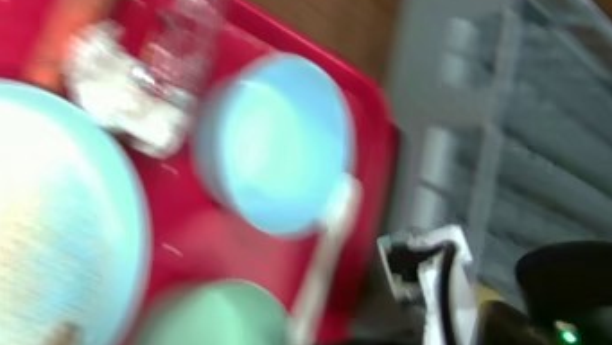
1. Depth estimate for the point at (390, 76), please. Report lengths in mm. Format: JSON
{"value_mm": 536}
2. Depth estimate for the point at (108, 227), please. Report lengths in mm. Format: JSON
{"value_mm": 339}
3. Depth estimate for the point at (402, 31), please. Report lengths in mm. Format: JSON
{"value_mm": 540}
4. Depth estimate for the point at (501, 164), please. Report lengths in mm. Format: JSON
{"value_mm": 631}
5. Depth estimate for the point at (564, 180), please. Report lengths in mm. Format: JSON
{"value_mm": 700}
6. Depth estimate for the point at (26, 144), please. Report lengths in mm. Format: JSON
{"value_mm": 300}
